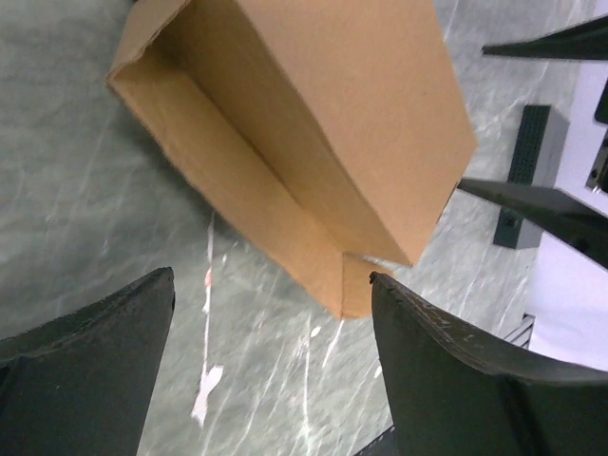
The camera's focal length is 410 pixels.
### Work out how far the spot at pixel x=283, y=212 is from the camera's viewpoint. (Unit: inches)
Approximately 8.1 inches

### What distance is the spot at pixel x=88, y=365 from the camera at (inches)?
Approximately 3.3 inches

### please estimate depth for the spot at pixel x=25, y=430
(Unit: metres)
Approximately 0.064 metres

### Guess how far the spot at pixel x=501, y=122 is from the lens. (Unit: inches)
Approximately 16.4 inches

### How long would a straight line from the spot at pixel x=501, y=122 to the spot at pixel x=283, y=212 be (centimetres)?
Approximately 31.2 centimetres

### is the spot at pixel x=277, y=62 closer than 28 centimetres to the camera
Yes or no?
Yes

